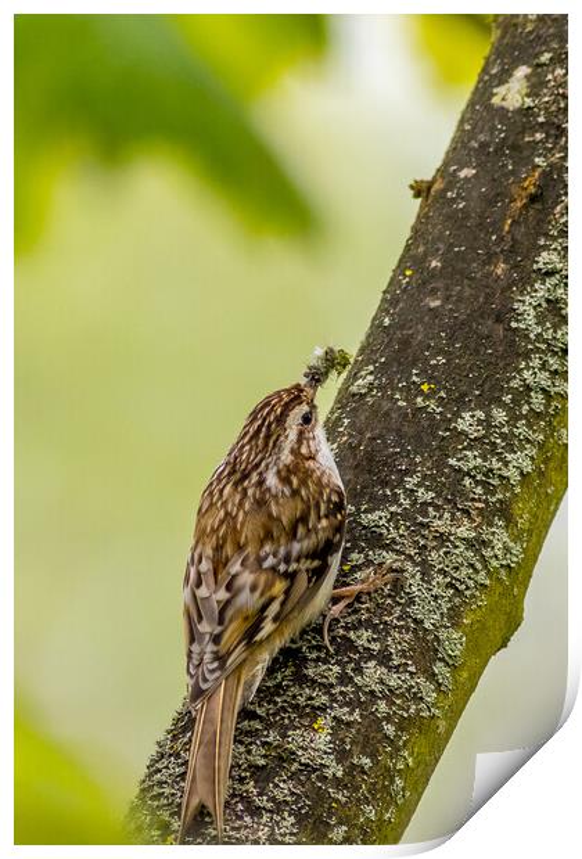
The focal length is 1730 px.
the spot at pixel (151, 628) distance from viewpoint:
17.4 inches
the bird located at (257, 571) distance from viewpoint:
16.5 inches
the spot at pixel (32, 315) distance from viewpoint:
17.2 inches
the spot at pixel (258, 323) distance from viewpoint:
18.3 inches
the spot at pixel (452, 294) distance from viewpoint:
18.2 inches
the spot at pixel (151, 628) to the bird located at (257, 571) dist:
1.5 inches
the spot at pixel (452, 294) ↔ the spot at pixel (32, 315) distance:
4.4 inches
